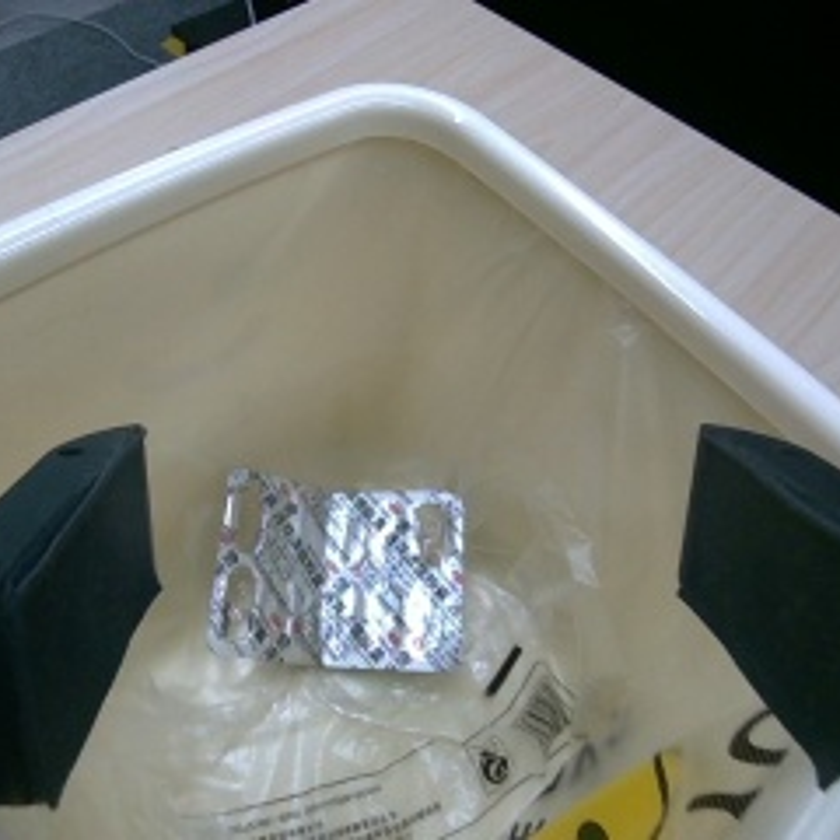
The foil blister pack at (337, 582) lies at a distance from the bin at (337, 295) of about 4 inches.
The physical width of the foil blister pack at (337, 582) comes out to 3 inches.
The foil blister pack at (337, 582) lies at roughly 10 inches from the camera.
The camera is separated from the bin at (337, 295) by 8 inches.
